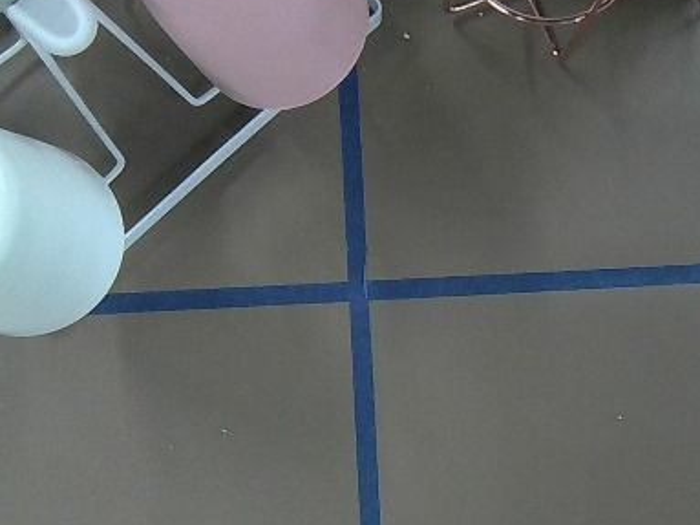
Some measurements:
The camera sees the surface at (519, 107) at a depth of 42.2 cm.
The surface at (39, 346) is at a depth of 41.5 cm.
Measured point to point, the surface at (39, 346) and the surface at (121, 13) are 16.6 cm apart.
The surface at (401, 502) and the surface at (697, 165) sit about 22.3 cm from each other.
